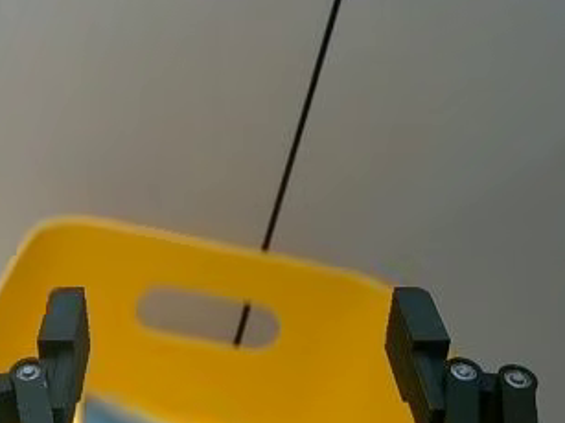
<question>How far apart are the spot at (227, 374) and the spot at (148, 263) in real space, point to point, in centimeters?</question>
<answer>8.1 cm</answer>
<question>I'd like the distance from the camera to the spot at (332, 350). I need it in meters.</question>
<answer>0.410 m</answer>
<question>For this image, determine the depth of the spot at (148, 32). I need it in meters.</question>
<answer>0.360 m</answer>
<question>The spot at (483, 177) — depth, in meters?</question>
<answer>0.436 m</answer>
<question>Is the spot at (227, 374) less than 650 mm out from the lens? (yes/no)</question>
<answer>yes</answer>
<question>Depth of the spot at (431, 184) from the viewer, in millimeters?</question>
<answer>432 mm</answer>
